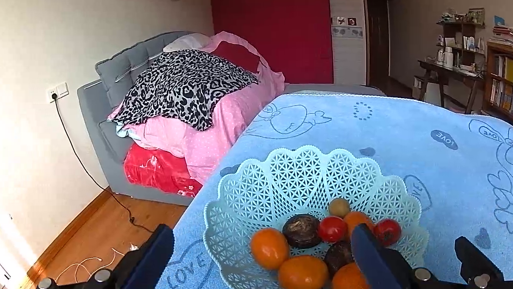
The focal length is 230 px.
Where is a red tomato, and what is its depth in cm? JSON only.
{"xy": [333, 228], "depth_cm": 20.6}
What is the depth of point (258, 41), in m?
3.188
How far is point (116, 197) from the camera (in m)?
1.542
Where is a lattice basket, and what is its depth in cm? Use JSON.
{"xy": [289, 183], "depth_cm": 28.8}
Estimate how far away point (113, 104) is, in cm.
136.4
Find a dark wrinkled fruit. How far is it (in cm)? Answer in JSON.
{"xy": [299, 230], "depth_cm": 22.2}
